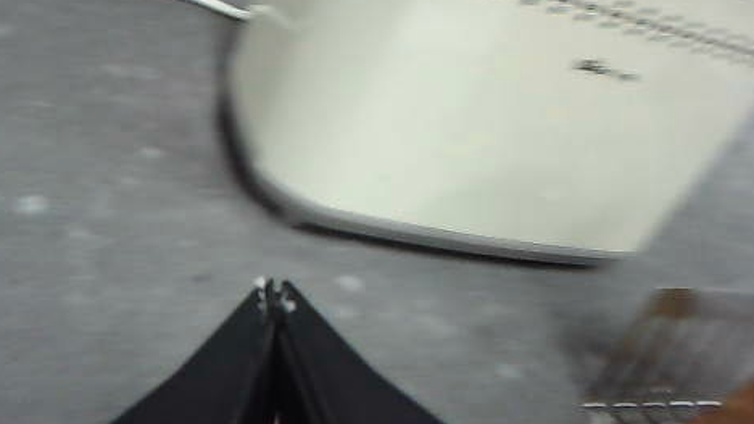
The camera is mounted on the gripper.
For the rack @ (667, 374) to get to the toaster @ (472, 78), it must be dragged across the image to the left.
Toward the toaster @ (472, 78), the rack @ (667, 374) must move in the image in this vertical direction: up.
